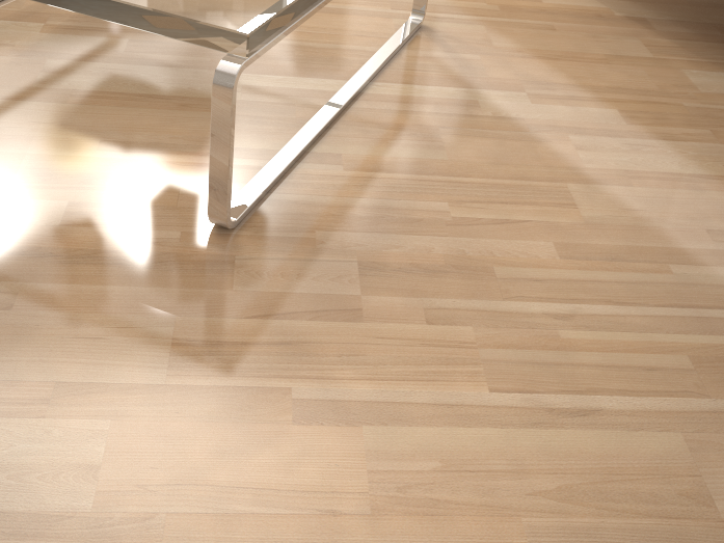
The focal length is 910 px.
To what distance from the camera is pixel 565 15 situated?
1803mm

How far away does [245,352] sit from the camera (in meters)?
0.94

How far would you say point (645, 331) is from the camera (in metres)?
1.03

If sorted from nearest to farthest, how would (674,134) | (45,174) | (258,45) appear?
(258,45), (45,174), (674,134)

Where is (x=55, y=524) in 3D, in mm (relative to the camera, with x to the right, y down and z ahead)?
(-243, 198, 762)

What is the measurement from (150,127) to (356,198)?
322 millimetres

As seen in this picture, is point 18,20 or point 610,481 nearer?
point 610,481

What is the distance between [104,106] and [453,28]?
702 millimetres

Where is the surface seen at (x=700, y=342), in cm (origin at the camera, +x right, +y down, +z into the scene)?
(37, 8, 103)

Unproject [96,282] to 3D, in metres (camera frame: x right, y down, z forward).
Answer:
(-0.29, 0.01, 0.99)

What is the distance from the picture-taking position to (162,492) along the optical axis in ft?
2.61

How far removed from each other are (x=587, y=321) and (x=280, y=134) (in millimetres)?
512

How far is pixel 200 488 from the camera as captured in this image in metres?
0.80

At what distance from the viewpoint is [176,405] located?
0.87 meters

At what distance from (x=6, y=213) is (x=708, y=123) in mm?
1080

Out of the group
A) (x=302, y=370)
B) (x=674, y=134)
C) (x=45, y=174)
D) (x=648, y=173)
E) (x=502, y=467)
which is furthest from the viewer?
(x=674, y=134)

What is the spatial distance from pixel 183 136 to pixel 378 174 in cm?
28

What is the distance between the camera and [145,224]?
1085 millimetres

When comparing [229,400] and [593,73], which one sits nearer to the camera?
[229,400]

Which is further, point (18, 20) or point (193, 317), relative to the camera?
point (18, 20)

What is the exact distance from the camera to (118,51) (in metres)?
1.45

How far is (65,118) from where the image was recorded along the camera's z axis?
1258mm

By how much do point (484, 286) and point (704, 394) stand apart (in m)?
0.26
